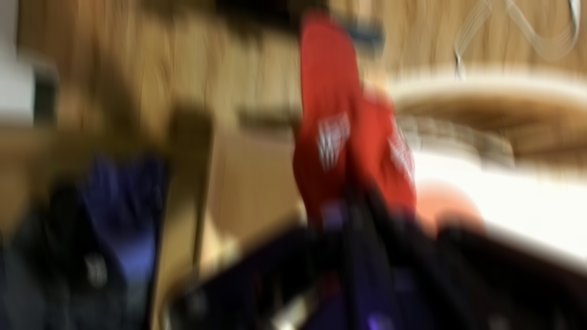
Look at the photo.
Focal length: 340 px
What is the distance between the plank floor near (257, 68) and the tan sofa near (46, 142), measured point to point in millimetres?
719

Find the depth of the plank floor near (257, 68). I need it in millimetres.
1281

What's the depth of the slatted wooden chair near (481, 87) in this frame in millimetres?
430

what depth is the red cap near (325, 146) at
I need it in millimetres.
171

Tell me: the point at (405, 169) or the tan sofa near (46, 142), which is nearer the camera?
point at (405, 169)

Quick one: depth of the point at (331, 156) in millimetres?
169

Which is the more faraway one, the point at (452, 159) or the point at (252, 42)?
point at (252, 42)

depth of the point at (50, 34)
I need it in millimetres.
1247

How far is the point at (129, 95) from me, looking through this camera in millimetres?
1268

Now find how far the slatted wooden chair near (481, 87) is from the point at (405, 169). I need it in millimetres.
322

